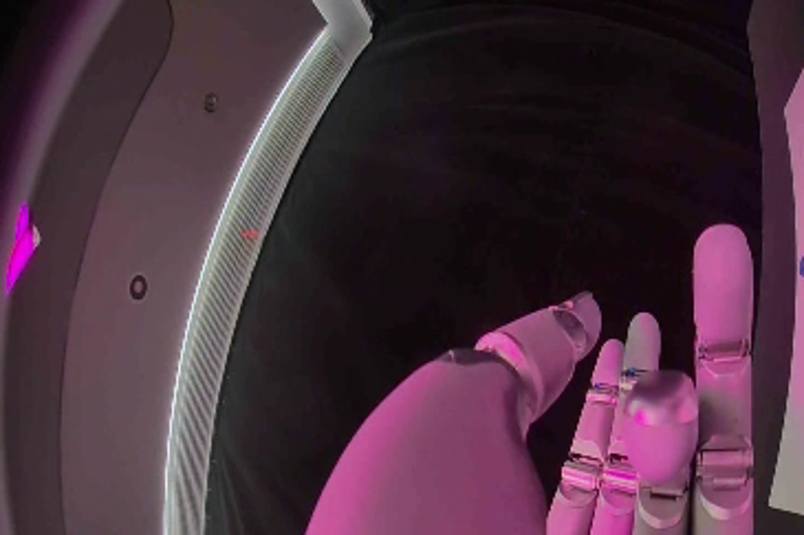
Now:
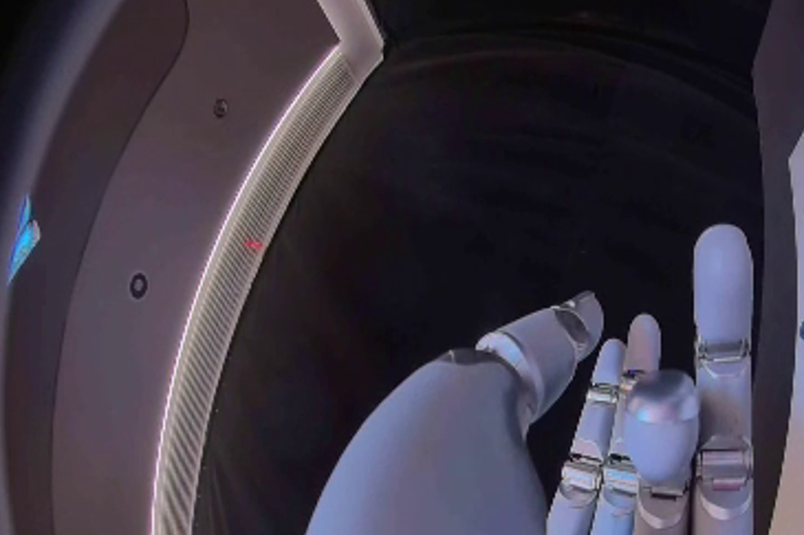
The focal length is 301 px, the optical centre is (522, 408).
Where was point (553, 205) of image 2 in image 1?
[550, 169]
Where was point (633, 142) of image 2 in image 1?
[627, 102]
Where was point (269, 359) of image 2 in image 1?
[273, 347]
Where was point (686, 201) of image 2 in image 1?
[683, 158]
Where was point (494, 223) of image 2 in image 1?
[492, 190]
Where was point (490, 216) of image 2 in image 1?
[487, 184]
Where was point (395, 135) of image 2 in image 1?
[388, 113]
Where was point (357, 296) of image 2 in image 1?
[358, 274]
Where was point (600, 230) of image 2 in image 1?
[598, 190]
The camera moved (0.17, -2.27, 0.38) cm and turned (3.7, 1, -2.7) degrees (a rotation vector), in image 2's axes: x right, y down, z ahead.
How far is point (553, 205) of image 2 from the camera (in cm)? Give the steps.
Same point in image 1: (550, 169)
Lens distortion: too large to triangulate
Depth by eye ≈ 63.0 cm
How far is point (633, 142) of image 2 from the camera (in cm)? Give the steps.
Same point in image 1: (627, 102)
Lens distortion: too large to triangulate
Depth by eye ≈ 60.8 cm
